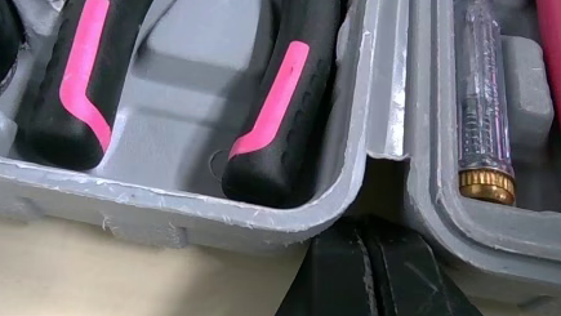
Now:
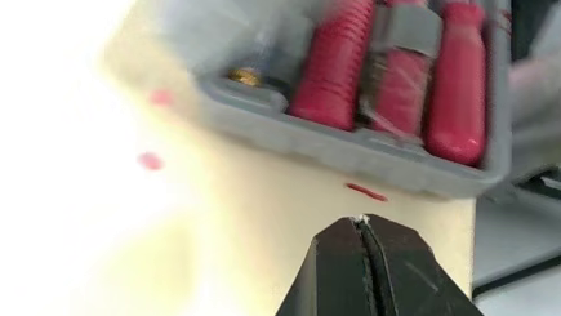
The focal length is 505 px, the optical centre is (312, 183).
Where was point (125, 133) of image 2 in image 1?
out of view
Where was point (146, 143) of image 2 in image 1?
out of view
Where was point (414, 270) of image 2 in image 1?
on the gripper
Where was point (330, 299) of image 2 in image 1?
on the gripper
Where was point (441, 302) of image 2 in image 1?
on the gripper
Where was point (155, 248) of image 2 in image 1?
out of view
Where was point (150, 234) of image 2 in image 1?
out of view
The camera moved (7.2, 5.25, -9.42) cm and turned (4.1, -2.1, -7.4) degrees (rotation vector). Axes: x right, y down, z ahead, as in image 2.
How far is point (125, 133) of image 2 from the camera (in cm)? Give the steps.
In image 1: out of view, so can't triangulate
Estimated depth ≈ 17.0 cm
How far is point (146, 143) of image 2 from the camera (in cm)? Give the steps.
In image 1: out of view, so can't triangulate
Estimated depth ≈ 17.0 cm
